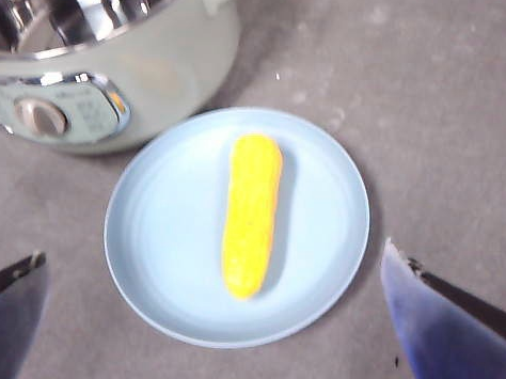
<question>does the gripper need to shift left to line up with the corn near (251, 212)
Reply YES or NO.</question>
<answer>NO.</answer>
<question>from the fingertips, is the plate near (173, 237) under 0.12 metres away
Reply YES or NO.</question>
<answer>NO.</answer>
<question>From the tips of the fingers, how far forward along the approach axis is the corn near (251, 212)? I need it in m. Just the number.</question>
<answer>0.197</answer>
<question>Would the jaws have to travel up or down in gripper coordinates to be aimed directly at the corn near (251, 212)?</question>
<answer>down</answer>
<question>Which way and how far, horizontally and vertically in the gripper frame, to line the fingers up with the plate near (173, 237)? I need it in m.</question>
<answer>0.036 to the left, then 0.113 down</answer>
